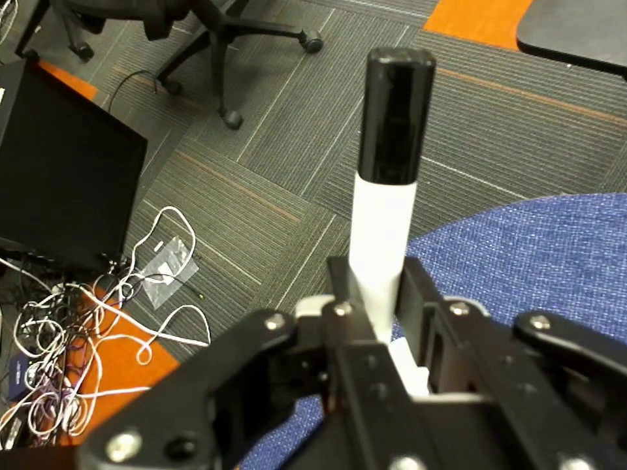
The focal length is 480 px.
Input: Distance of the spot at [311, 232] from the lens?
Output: approximately 124.1 centimeters
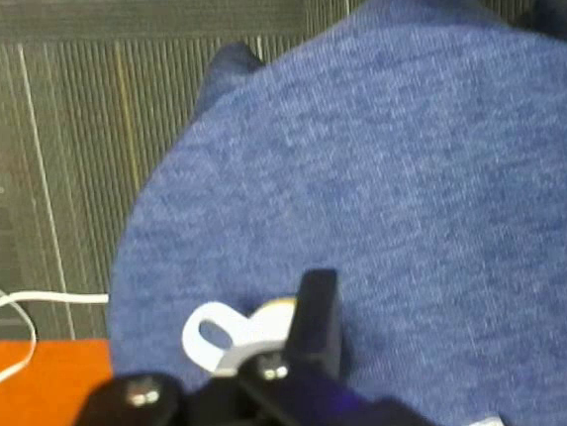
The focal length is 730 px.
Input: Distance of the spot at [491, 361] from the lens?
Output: approximately 64.6 centimeters
